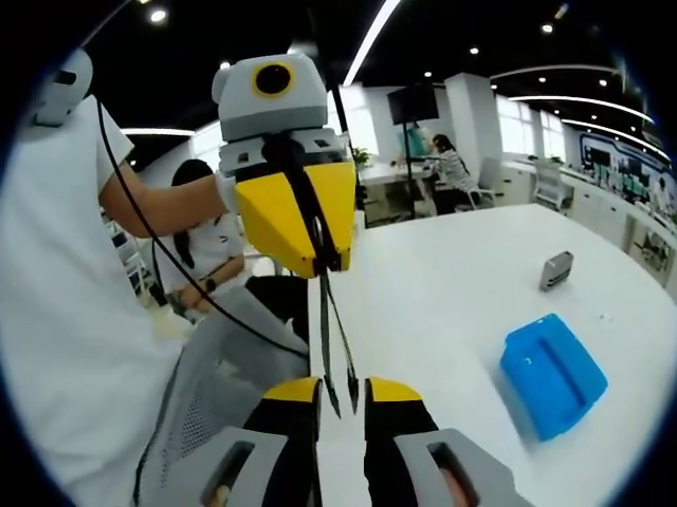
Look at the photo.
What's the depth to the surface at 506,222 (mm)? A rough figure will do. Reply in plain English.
That's 643 millimetres.
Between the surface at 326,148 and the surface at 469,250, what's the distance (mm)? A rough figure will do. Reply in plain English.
Straight line: 541 millimetres.
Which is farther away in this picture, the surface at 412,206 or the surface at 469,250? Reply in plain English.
The farther one is the surface at 412,206.
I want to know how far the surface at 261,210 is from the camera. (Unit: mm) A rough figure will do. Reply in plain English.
The surface at 261,210 sits about 91 millimetres away.
